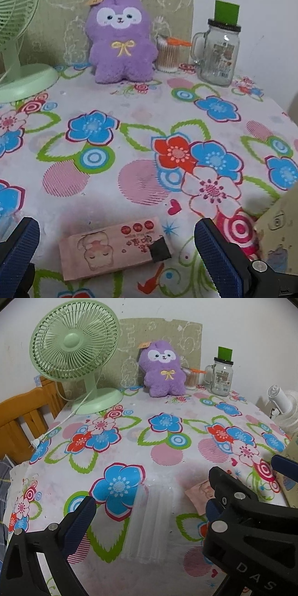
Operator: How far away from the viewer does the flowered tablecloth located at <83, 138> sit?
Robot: 11.1 inches
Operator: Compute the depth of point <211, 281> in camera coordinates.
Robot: 6.1 inches
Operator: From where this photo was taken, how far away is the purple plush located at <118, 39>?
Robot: 14.9 inches
